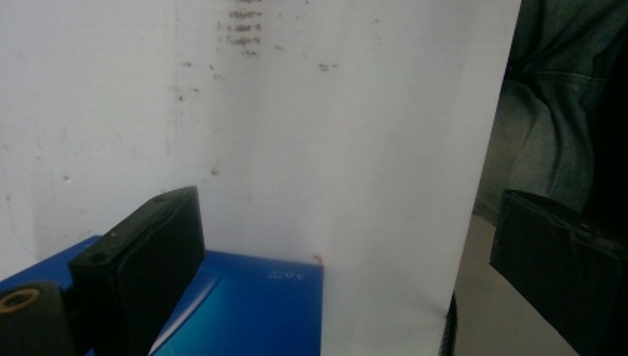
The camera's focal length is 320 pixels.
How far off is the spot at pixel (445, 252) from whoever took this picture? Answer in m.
0.328 meters

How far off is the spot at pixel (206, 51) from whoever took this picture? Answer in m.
0.293 meters

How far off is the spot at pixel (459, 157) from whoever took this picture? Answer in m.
0.306 meters

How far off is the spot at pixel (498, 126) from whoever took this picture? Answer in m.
0.410 meters

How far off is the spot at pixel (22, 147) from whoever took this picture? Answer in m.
0.320 meters

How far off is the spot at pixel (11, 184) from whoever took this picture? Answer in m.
0.329 meters

